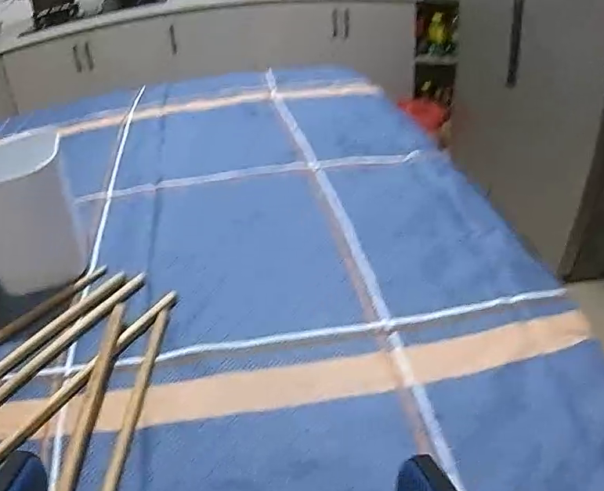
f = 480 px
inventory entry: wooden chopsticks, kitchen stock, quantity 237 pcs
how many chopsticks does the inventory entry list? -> 237 pcs
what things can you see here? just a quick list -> wooden sticks, white container, blue tablecloth, cabinets
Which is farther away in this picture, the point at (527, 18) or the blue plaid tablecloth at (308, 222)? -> The point at (527, 18)
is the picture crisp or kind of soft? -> kind of soft and a bit blurry
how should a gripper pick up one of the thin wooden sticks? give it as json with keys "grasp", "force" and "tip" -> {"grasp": "pinch across the thin width, near the middle", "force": "light to moderate", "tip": "go for one that isn't under the others"}
